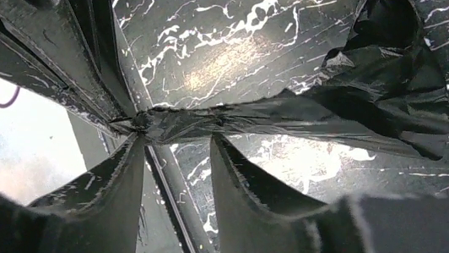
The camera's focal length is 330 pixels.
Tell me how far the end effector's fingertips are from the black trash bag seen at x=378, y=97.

~224 mm

